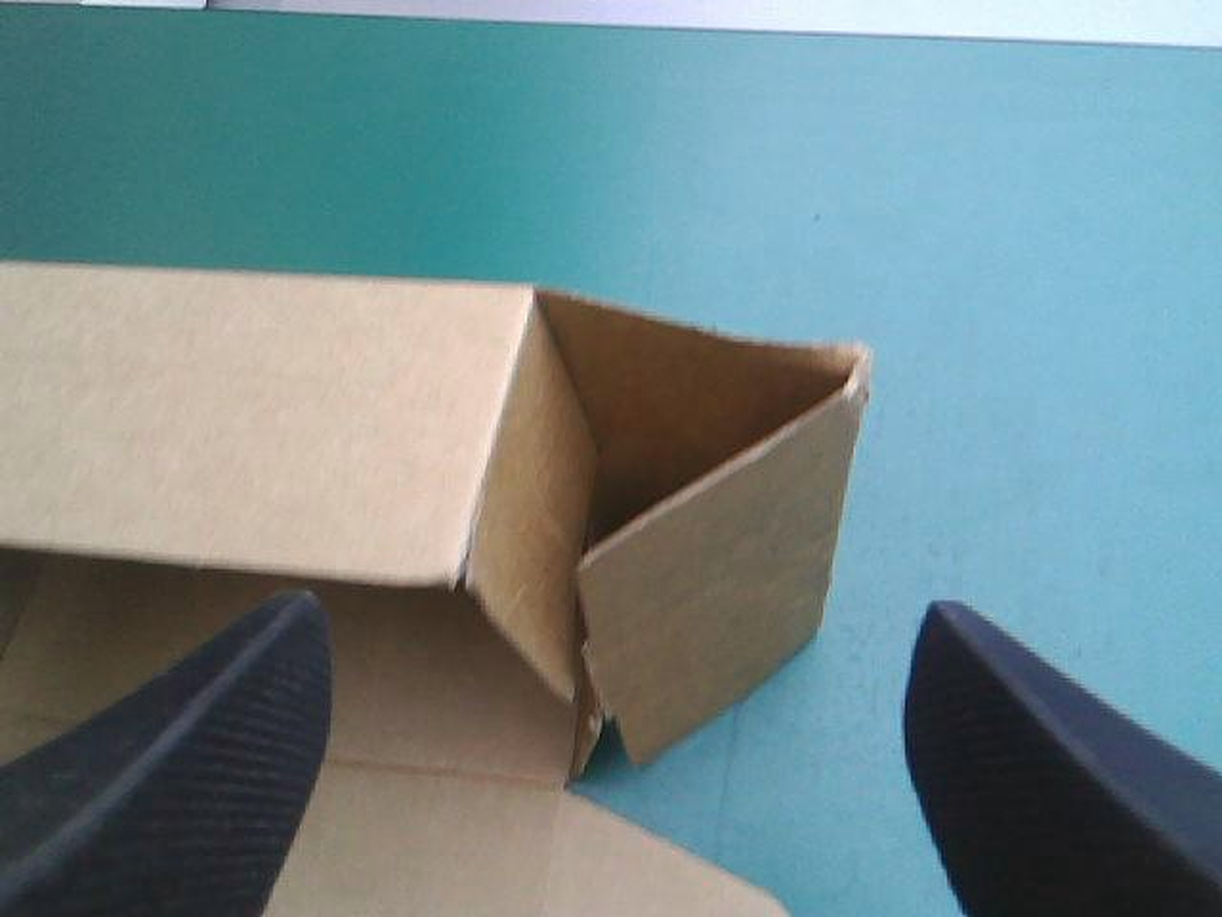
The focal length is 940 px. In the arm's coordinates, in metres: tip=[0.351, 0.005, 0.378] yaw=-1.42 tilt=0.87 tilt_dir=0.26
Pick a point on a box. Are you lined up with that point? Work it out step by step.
Box: pixel (554, 505)
Spot straight below the gripper: (701, 850)
Error right in the image ≈ -0.044 m
Error up in the image ≈ 0.102 m
Image right, in the arm's axes = (cos(yaw), sin(yaw)) = (cos(-1.42), sin(-1.42)) = (0.150, -0.989)
Image up, in the arm's axes = (-sin(yaw), cos(yaw)) = (0.989, 0.150)
Move = error right · image right + error up · image up = -0.044 · (0.150, -0.989) + 0.102 · (0.989, 0.150) = (0.094, 0.059) m
Goal = tip + move = (0.351, 0.005) + (0.094, 0.059) = (0.445, 0.064) m
Length of the move = √(0.094² + 0.059²) = 0.111 m
Lined up (within 0.02 m)? 0.111 ≥ 0.02, so no
